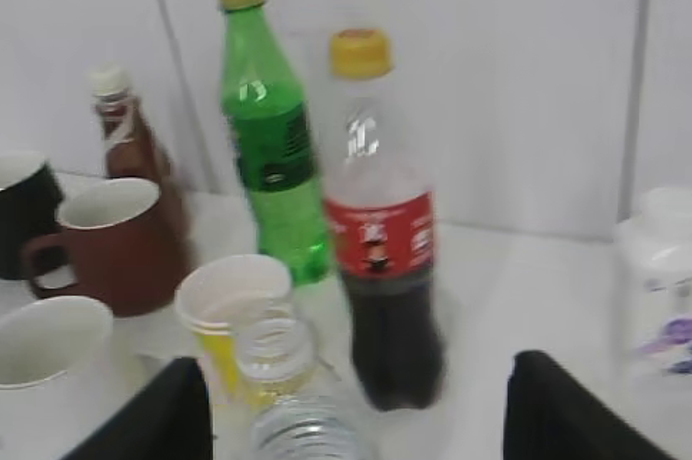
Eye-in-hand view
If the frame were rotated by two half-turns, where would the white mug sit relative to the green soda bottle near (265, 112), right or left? left
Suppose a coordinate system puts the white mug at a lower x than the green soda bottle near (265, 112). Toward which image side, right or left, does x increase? right
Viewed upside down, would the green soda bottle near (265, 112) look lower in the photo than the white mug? yes
